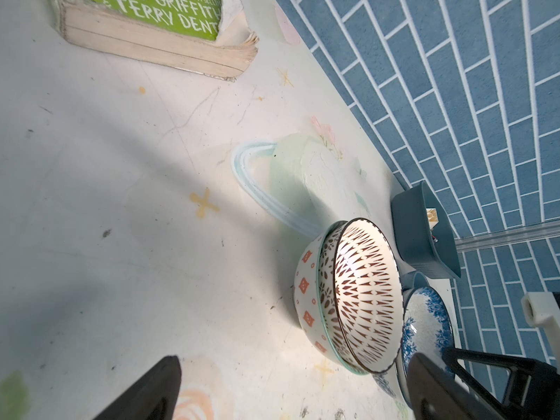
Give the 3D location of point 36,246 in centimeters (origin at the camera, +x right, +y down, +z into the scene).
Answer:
(-11.3, 1.6, 11.5)

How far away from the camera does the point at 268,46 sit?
1.009ft

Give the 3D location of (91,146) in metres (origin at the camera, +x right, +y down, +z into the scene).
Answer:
(-0.107, -0.034, 0.143)

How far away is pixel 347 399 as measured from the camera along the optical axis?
0.235m

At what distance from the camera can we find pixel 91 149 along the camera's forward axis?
0.467 ft

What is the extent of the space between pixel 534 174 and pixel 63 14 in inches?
31.92

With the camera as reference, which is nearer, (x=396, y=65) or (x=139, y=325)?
(x=139, y=325)

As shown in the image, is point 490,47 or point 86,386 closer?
point 86,386

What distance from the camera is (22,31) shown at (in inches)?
5.40

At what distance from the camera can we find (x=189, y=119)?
19.3 centimetres

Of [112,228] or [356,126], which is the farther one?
[356,126]

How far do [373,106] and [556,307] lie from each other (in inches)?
15.69

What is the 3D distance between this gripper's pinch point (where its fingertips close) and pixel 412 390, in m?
0.049

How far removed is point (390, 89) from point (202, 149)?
0.407 m

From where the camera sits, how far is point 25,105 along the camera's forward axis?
0.129 meters

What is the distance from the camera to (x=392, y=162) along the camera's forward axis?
22.56 inches

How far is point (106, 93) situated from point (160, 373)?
0.156 m

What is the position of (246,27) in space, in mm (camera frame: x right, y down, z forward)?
(-27, -143, 210)

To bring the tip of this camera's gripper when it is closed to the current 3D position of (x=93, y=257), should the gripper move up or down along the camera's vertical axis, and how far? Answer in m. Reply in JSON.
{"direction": "up", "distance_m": 0.033}

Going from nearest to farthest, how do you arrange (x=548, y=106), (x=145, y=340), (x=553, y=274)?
(x=145, y=340)
(x=548, y=106)
(x=553, y=274)

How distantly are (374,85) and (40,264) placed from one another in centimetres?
50.3

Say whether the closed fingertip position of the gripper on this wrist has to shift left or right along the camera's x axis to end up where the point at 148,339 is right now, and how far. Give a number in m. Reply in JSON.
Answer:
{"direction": "left", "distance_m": 0.079}

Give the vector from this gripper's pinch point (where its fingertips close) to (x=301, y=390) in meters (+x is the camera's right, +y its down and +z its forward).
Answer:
(0.014, 0.093, 0.105)

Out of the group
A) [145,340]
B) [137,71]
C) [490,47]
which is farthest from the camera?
[490,47]

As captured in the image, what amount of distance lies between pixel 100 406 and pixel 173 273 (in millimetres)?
67

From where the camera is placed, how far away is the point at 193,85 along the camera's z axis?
205 mm

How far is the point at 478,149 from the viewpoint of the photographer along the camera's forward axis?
0.504m
